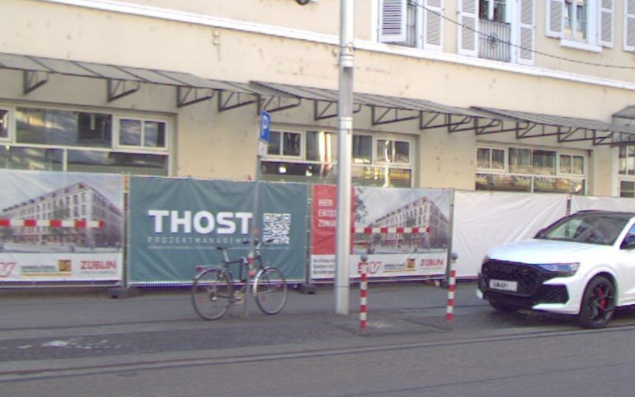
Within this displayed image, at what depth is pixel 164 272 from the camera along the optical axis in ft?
44.6

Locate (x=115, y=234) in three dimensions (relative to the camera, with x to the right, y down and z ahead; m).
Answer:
(-3.42, 0.59, 13.22)

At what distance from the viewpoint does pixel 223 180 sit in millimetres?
14172

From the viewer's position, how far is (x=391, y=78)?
16951mm

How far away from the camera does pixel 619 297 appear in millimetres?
12453

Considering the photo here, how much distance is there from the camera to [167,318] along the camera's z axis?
10.7 meters

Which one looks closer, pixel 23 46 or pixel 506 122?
pixel 23 46

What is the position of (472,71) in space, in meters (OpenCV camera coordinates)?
(3.53, -2.77, 18.22)

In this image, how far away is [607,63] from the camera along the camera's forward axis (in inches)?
813

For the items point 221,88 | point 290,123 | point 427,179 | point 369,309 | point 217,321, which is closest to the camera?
point 217,321

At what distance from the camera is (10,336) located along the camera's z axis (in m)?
9.07

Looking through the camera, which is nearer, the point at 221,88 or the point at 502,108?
the point at 221,88

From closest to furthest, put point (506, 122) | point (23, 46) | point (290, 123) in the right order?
point (23, 46) < point (290, 123) < point (506, 122)

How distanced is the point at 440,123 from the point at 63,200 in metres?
8.58

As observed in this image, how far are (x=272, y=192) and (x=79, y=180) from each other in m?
3.53

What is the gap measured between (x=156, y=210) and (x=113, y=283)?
4.77 ft

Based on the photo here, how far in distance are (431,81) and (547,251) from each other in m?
6.51

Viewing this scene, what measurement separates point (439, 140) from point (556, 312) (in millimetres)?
5822

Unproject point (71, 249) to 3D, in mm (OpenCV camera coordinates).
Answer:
(-4042, 802, 12850)

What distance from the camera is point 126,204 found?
13.3 m

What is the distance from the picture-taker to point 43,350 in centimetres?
827

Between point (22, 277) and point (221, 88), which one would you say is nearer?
point (22, 277)

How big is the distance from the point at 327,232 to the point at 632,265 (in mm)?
5456
